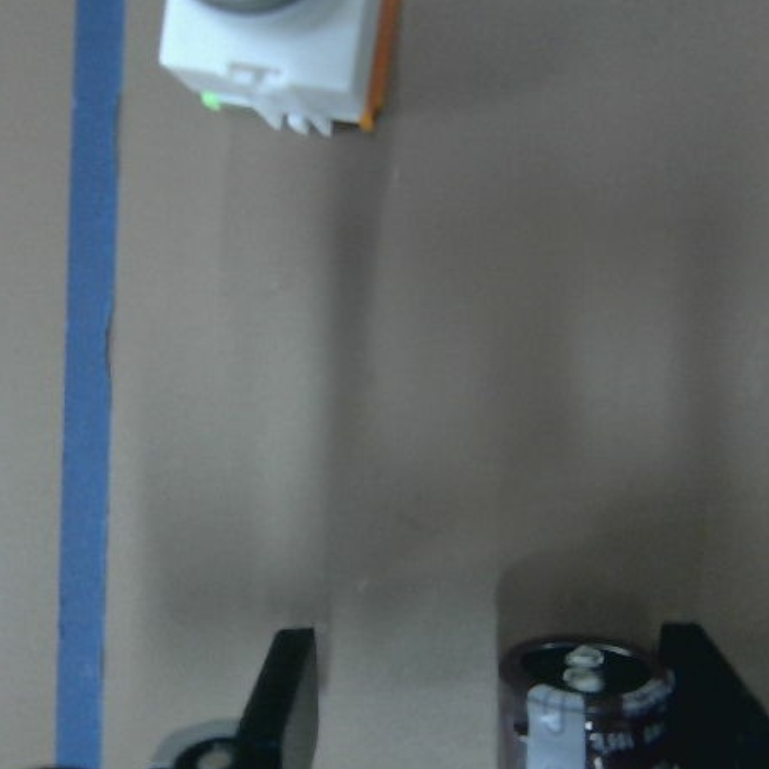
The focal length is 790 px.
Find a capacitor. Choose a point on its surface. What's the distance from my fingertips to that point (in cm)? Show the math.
Where the fingertips would meet: at (484, 663), depth ≈ 16.0 cm
Capacitor: at (586, 700), depth ≈ 12.7 cm
Forward = object depth - fingertip depth = 12.7 - 16.0 = -3.3 cm
Right of the fingertips ≈ 1.4 cm
Down from the fingertips ≈ -0.6 cm
Straight-line distance = sqrt(forward^2 + right^2 + down^2) = sqrt((-3.3)^2 + 1.4^2 + (-0.6)^2) = 3.6 cm
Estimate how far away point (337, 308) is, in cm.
15.3
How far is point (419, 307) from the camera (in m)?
0.152
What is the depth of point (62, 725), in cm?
16.2
